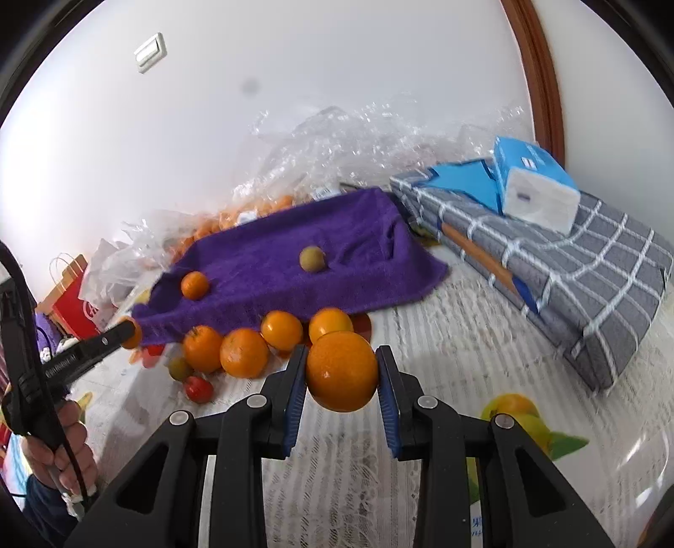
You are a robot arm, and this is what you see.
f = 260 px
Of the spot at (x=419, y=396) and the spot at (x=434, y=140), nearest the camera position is the spot at (x=419, y=396).
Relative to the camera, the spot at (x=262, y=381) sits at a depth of 19 centimetres.
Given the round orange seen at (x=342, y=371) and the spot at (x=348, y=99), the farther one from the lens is the spot at (x=348, y=99).
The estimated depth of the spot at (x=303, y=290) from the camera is 21 centimetres.
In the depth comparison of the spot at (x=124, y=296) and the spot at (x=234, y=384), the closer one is the spot at (x=234, y=384).
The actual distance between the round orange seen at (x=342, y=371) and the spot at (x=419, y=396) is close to 3 centimetres.
